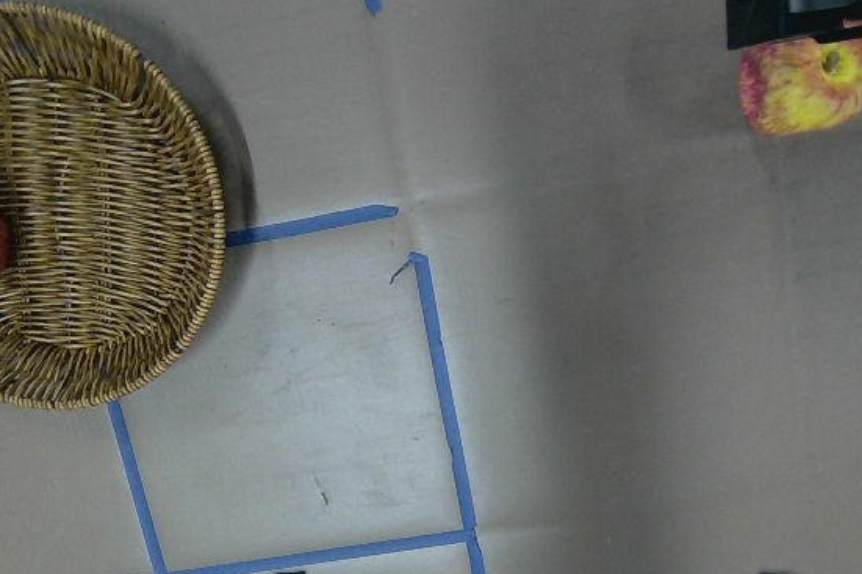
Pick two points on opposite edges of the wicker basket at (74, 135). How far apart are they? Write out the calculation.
Physical size ~ 23.7 cm
Opposite edges: (88, 21), (88, 405)
Size in the image = 405 - 21 = 384 px
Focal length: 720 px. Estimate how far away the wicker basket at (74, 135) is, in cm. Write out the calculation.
Distance = focal length * physical size / size in the image = 720 * 23.7 / 384 = 44.4 cm
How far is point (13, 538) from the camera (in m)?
0.535
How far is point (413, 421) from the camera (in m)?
0.503
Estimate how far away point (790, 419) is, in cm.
49.0
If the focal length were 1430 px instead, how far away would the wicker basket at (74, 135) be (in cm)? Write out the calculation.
Distance = focal length * physical size / size in the image = 1430 * 23.7 / 384 = 88.3 cm
